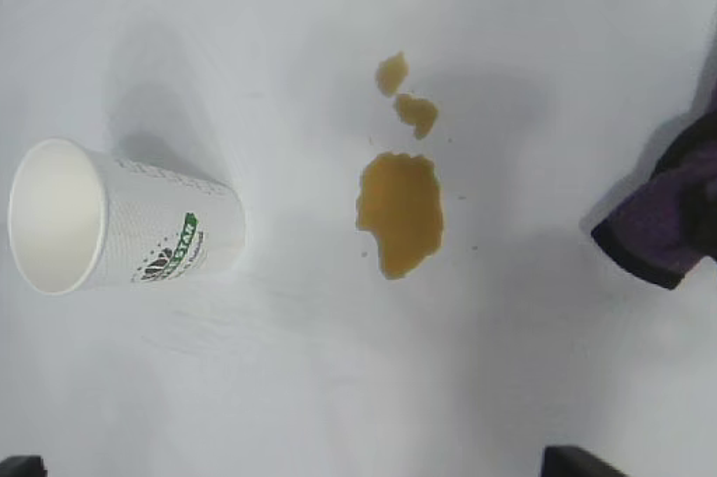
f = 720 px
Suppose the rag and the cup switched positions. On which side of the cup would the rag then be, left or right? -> left
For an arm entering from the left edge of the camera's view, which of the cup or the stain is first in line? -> the cup
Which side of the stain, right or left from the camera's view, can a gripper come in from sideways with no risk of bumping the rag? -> left
